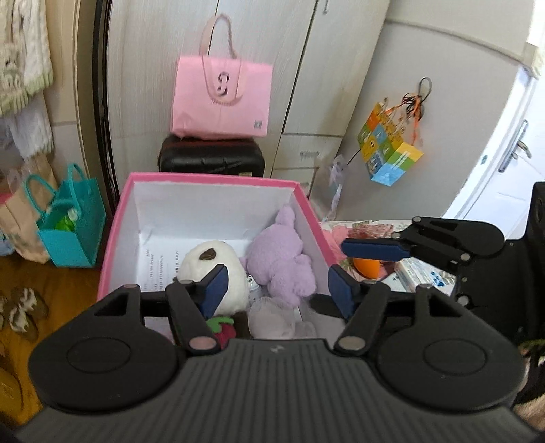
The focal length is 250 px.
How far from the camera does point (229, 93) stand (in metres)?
0.74

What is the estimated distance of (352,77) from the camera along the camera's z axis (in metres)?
0.98

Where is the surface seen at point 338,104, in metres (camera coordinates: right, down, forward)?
(0.283, -0.475, 1.052)

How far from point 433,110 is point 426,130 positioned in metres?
0.08

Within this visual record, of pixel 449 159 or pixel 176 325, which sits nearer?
pixel 176 325

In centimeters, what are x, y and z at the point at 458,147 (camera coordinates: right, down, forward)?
(58.4, -19.8, 63.4)

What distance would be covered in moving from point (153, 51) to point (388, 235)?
0.84 metres

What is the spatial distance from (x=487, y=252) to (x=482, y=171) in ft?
2.37

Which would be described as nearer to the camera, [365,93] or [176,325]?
[176,325]

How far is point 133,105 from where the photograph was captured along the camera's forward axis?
72.9 centimetres

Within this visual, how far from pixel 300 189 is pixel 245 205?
0.07 metres

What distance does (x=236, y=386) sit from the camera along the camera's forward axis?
0.04 m

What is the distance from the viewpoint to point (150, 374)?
0.04 meters

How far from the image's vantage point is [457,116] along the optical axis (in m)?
0.62

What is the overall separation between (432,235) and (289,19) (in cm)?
88.4

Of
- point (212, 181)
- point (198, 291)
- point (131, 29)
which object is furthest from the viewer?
point (131, 29)

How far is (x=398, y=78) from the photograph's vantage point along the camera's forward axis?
85.1cm

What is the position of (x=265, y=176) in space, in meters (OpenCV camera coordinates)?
(-0.045, -0.159, 1.196)

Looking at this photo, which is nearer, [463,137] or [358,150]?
[463,137]

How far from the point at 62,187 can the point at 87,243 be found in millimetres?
274

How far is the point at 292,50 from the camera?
0.81 m

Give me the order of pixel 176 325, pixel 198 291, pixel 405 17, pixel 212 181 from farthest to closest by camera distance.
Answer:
pixel 405 17, pixel 212 181, pixel 198 291, pixel 176 325

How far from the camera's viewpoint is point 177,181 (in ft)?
0.89
